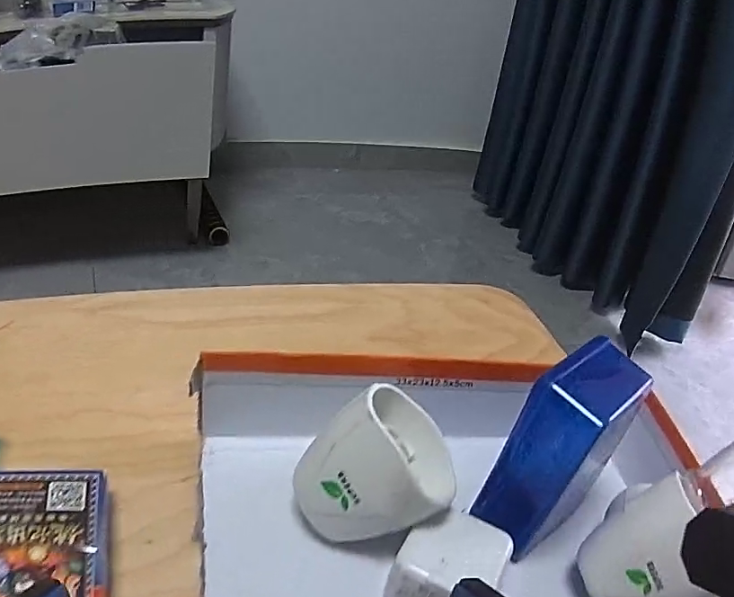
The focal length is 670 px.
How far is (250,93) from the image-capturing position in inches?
59.55

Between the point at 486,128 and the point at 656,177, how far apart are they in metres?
0.674

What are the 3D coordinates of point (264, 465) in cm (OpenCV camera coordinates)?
(-4.7, 7.6, 30.0)

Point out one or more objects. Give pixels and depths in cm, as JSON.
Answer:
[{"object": "curtain", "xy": [652, 47], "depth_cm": 110.7}, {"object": "counter", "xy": [86, 334], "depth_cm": 36.6}, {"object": "orange-rimmed box", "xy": [356, 363], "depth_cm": 30.7}, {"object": "TV stand", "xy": [23, 110], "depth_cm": 90.0}, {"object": "shiny blue plastic box", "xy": [562, 451], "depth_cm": 24.6}]

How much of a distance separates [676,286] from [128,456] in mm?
1117

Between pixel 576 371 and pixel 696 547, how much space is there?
120 millimetres

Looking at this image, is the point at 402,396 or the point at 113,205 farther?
the point at 113,205

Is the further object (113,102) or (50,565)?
(113,102)

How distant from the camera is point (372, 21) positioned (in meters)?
1.490

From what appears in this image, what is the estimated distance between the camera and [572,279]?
1.367m

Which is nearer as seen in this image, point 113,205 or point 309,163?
point 113,205

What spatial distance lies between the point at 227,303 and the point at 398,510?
21.3 centimetres

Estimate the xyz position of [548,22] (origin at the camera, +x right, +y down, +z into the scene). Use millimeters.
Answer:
(414, -624, 1373)

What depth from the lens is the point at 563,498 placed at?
0.852 feet

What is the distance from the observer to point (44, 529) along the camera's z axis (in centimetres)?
22.8

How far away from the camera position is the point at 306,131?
1615 mm

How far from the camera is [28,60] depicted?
0.886 meters

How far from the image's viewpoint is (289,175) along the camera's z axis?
1615 mm
